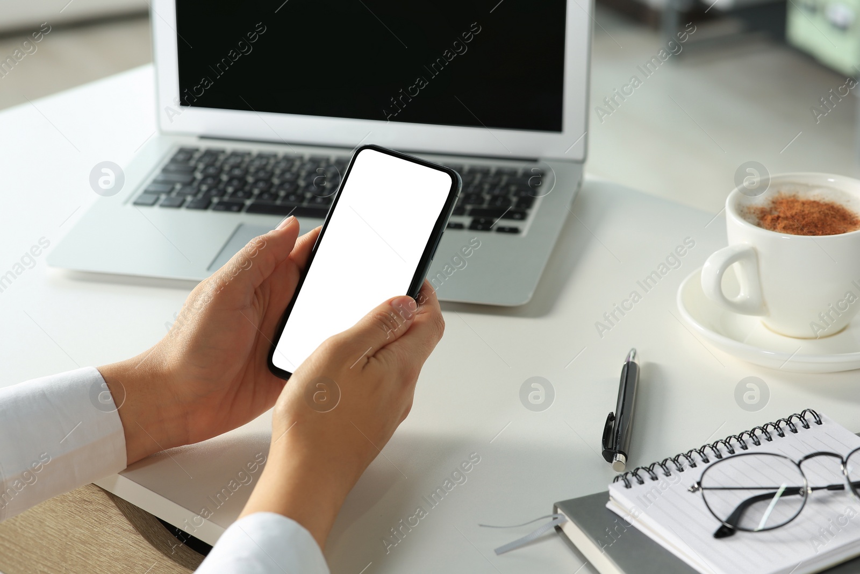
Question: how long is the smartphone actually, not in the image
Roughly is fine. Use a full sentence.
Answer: The estimated length of the smartphone is 0.15 m.

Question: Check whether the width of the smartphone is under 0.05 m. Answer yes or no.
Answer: no

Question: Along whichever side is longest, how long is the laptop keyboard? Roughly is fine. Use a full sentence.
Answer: Taking its longest dimension, the laptop keyboard measures about 0.28 m.

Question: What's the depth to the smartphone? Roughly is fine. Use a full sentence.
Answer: Measured from the camera, the smartphone is 0.67 m away.

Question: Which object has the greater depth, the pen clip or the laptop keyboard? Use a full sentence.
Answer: Of the pen clip and the laptop keyboard, the camera is farther from the laptop keyboard.

